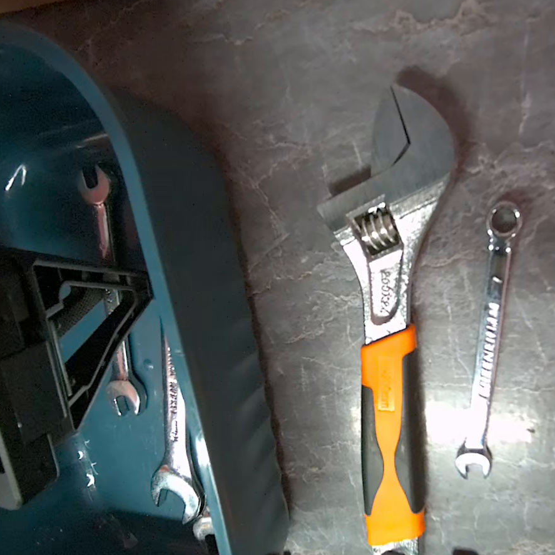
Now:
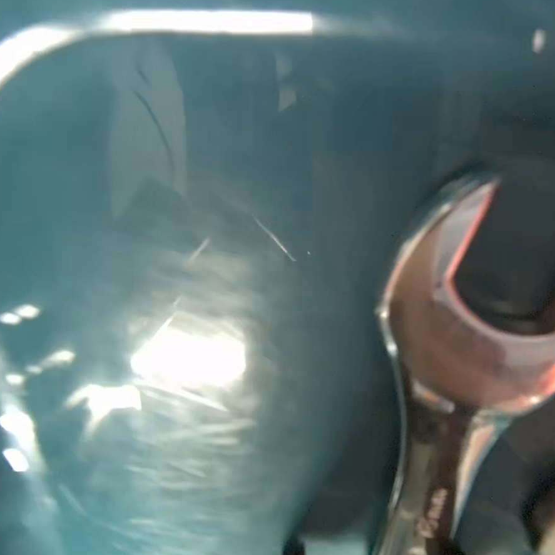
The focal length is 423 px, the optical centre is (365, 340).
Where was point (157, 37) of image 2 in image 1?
[55, 157]
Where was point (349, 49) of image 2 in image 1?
[93, 147]
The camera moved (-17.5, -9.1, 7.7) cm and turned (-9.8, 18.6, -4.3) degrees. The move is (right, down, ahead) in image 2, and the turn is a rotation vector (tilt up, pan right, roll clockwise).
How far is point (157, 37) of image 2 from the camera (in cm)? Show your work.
In image 1: (55, 157)
Lens distortion: small, but non-square pixels can throw off triangulation
Estimated depth ≈ 5.5 cm
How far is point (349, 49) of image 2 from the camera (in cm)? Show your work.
In image 1: (93, 147)
Lens distortion: small, but non-square pixels can throw off triangulation
Estimated depth ≈ 5.6 cm
